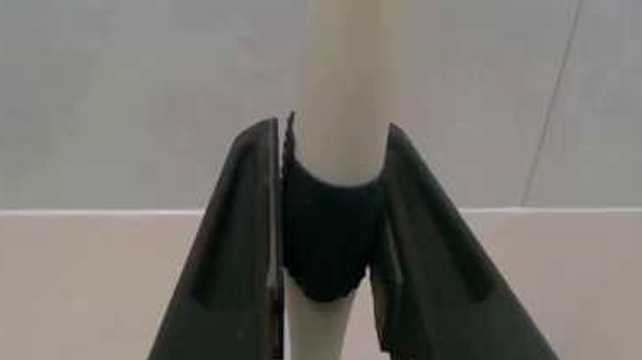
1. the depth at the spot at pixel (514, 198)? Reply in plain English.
The depth of the spot at pixel (514, 198) is 63.8 cm.
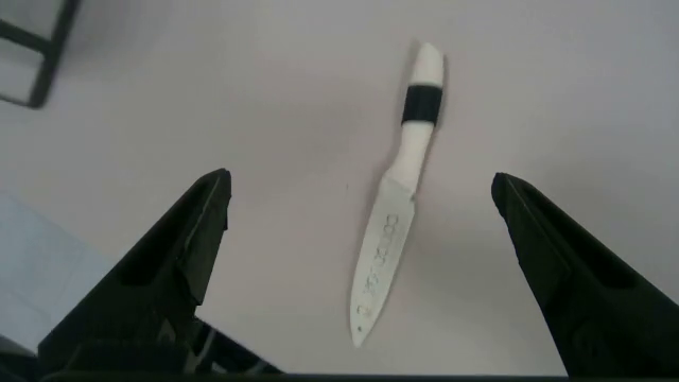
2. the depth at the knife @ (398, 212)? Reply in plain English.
The depth of the knife @ (398, 212) is 21.8 cm.
